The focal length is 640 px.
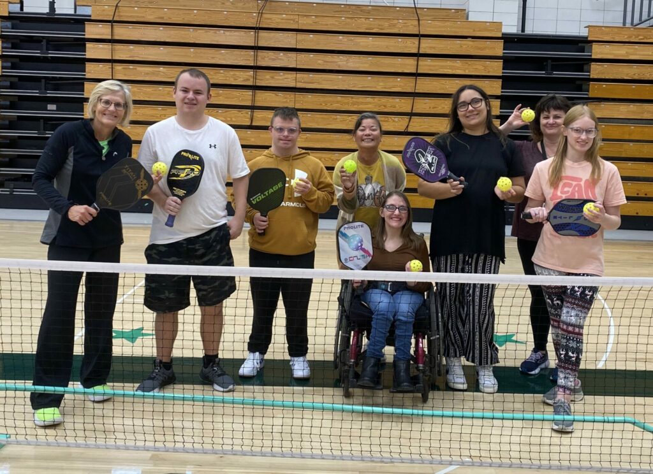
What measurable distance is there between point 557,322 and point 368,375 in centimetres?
114

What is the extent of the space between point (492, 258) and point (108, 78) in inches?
377

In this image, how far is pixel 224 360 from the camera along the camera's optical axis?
14.5 feet

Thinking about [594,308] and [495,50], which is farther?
[495,50]

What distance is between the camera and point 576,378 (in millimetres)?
3691

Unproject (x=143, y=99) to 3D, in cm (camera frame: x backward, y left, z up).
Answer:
(-1149, 328, 248)

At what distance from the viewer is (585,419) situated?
128 inches

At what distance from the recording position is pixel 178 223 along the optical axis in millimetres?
3594

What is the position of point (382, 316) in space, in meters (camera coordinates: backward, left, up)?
(-3.70, -0.33, -0.46)

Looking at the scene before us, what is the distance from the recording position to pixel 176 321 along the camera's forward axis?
149 inches

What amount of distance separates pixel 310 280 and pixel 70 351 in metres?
1.42

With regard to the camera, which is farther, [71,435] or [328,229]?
[328,229]

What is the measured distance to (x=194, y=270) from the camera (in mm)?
3127

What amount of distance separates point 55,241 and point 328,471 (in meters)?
1.82

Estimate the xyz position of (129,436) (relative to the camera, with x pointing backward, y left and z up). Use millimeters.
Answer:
(-3213, 987, -999)

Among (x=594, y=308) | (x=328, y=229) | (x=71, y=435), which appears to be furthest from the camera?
(x=328, y=229)

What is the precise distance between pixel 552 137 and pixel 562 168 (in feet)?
2.19

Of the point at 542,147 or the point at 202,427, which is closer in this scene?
the point at 202,427

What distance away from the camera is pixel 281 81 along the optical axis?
38.1 feet

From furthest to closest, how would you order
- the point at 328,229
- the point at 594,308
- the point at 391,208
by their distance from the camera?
the point at 328,229 > the point at 594,308 > the point at 391,208

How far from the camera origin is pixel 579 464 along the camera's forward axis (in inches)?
121

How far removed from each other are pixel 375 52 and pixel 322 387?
354 inches

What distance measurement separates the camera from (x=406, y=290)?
12.6 feet
